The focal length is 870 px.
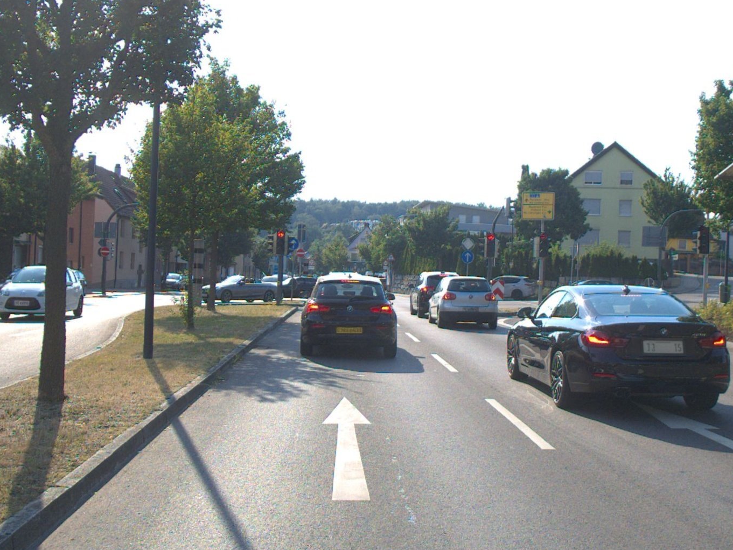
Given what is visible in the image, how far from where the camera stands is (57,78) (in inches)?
292

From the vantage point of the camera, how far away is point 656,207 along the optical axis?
236 feet

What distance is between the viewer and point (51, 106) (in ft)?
24.9

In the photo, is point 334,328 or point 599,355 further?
point 334,328

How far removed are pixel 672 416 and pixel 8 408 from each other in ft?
22.4

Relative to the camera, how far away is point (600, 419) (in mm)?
9341

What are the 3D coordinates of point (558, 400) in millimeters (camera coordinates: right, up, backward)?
(2332, -1454, -10613)

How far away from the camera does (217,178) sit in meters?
19.1

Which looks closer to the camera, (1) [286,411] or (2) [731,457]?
(2) [731,457]

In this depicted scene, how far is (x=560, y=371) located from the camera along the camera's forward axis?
1024cm

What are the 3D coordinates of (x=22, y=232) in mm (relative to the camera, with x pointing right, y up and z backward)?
(-17692, 2091, -44581)

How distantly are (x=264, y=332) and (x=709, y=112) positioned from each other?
1540cm

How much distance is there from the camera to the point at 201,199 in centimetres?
1851

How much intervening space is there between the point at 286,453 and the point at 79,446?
165 cm

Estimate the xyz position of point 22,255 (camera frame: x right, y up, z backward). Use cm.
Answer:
(-2177, 121, -5487)

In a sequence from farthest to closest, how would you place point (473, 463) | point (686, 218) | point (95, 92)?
point (686, 218), point (95, 92), point (473, 463)

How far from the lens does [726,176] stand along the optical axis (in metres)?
23.4

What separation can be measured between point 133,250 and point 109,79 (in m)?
72.1

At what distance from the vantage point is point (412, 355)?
16346 mm

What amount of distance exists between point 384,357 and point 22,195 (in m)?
34.4

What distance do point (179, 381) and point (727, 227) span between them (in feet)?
70.1

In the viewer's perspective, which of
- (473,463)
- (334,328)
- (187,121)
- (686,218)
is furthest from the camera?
(686,218)

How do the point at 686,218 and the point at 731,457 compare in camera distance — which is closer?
the point at 731,457
